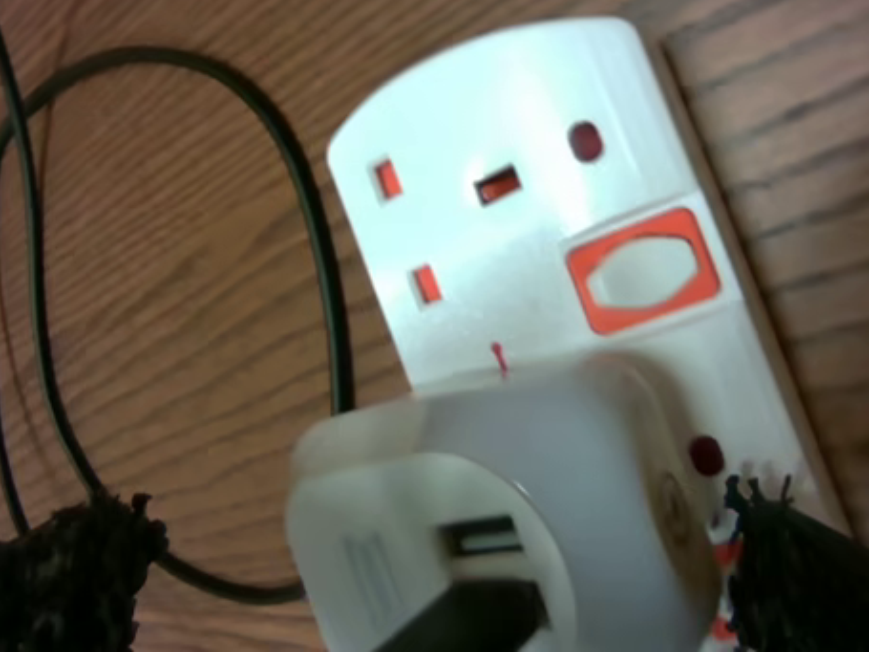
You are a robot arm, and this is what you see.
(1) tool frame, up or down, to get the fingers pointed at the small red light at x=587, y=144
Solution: Up.
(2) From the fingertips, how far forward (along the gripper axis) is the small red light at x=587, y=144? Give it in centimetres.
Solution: 3.2 centimetres.
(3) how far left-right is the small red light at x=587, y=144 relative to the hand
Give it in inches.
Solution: Right by 0.9 inches.
